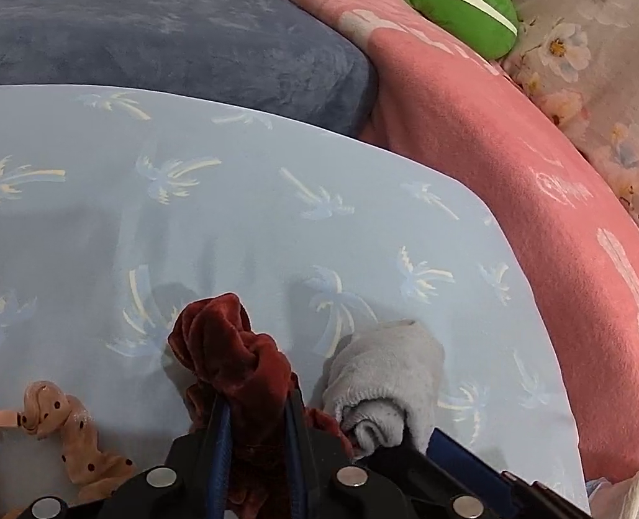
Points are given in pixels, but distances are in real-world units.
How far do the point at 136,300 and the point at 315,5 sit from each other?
663 mm

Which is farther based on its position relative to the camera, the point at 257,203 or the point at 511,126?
the point at 511,126

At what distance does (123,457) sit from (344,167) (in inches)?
9.33

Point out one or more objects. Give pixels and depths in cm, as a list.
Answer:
- red scrunchie [236,362]: 11.0 cm
- grey sock [385,377]: 12.4 cm

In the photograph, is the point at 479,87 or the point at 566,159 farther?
the point at 566,159

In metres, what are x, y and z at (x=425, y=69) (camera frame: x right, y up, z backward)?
(0.159, 0.275, -0.491)

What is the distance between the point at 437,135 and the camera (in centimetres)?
48.7

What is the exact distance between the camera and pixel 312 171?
257 millimetres

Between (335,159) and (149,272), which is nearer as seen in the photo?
(149,272)

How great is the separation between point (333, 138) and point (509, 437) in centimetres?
25.2

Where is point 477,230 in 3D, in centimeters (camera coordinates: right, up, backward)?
(14.2, 2.9, -32.2)

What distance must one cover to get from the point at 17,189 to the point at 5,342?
8.9 centimetres

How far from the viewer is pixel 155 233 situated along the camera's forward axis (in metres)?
0.173

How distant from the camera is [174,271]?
0.543ft

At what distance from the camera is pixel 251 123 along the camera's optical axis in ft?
0.863

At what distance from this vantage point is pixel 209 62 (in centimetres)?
39.7

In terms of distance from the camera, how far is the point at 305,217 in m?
0.225

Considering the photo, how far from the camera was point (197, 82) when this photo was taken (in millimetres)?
398
